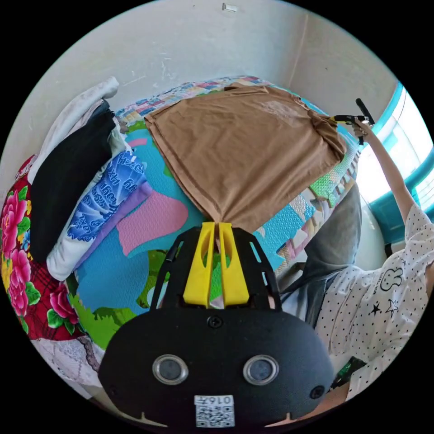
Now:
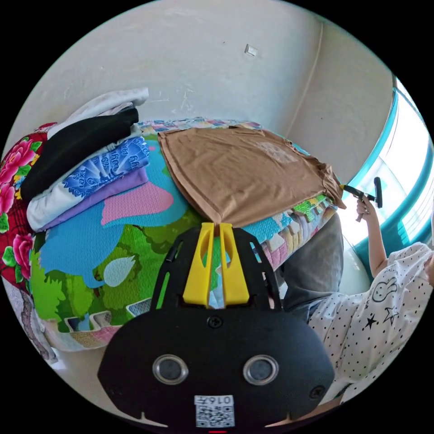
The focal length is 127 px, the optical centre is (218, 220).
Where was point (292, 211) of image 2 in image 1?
[314, 197]
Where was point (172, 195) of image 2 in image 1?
[184, 205]
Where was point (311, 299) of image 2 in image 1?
[328, 271]
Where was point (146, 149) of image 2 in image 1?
[138, 166]
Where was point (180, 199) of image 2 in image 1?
[193, 209]
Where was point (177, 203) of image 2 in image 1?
[192, 214]
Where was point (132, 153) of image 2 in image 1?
[124, 179]
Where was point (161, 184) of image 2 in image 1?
[168, 191]
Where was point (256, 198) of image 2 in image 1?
[277, 189]
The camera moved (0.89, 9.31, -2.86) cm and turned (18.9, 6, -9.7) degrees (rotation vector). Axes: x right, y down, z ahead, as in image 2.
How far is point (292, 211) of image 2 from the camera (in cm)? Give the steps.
Same point in image 1: (314, 197)
Lens distortion: too large to triangulate
Depth by eye ~ 30.0 cm
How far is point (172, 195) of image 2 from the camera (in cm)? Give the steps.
Same point in image 1: (184, 205)
Lens distortion: small
Corrected for the turn = (184, 205) rotated by (-18.9, -6, 9.7) degrees = (168, 240)
Parallax in y = 240 - 195 = 45 px
Pixels from centre = 240 - 220 = 20 px
Depth = (focal length * move down - pixels from centre * move ahead) / parallax = (127 * 9.31 - 20 * (-2.86)) / 45 = (1182.37 - (-57.2)) / 45 = 1239.57 / 45 = 27.5 cm
